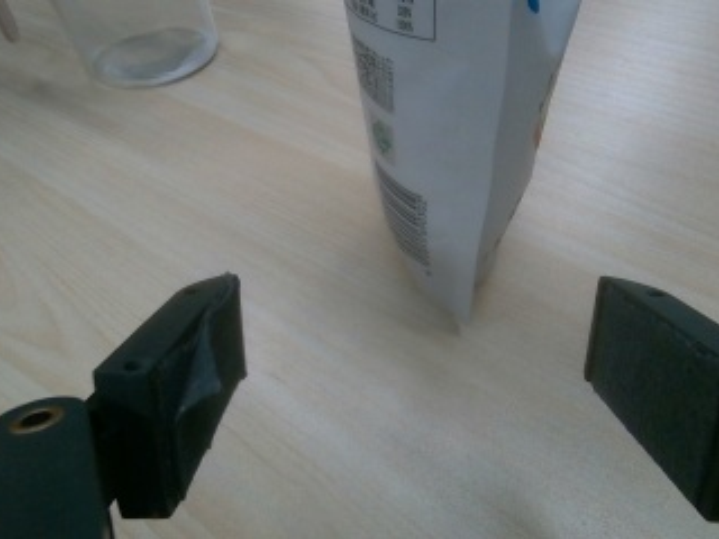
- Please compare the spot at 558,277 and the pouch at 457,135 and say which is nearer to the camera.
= pouch at 457,135
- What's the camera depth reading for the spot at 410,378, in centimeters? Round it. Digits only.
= 15
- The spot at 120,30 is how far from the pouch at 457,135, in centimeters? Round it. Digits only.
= 21
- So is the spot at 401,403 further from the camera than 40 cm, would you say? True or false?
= false
